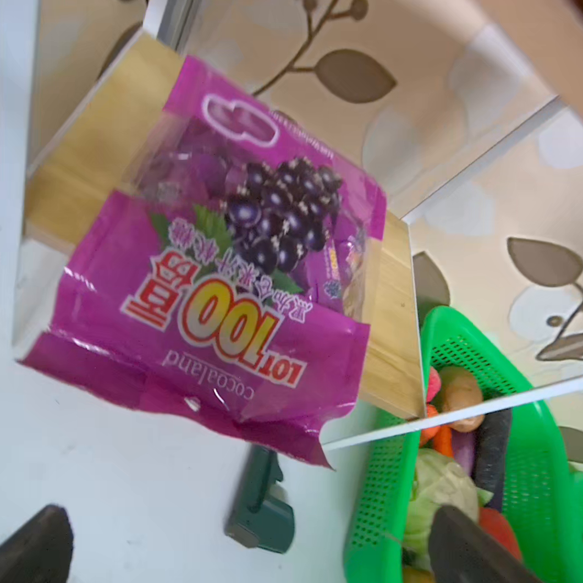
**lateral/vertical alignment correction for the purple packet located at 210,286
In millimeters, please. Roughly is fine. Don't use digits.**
Left fifteen millimetres and up thirty-one millimetres

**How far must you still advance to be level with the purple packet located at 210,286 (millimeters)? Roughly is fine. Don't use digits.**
Seventy-eight millimetres

